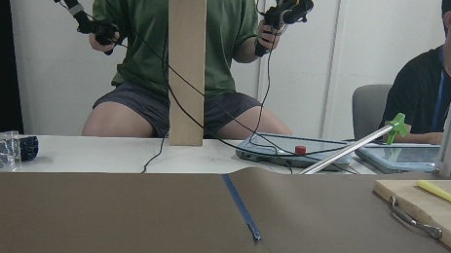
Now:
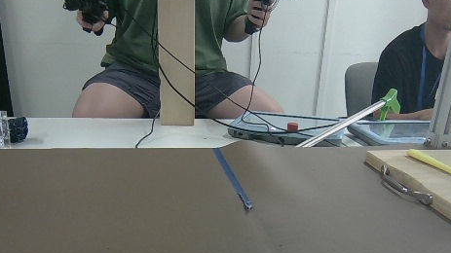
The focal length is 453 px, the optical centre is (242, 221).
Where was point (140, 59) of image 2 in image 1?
[150, 79]
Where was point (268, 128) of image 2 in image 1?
[276, 151]
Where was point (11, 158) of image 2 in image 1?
[22, 181]
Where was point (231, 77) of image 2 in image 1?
[239, 98]
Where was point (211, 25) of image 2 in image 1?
[221, 47]
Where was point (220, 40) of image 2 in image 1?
[229, 61]
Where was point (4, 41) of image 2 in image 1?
[17, 58]
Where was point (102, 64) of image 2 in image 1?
[113, 83]
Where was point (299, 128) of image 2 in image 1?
[307, 152]
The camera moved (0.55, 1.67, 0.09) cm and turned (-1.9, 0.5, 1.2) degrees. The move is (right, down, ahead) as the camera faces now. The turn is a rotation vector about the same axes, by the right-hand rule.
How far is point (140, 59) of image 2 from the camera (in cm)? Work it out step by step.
In image 1: (150, 79)
Lens distortion: small
With the camera's turn undone = (150, 79) rotated by (1.9, -0.5, -1.2) degrees = (142, 64)
Parallax in y = 64 - 59 = 5 px, too small to triangulate
Estimated depth ≈ 153.2 cm
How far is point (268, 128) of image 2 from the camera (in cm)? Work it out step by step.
In image 1: (276, 151)
Lens distortion: small
With the camera's turn undone = (276, 151) rotated by (1.9, -0.5, -1.2) degrees = (271, 135)
Parallax in y = 135 - 128 = 7 px, too small to triangulate
Estimated depth ≈ 115.5 cm
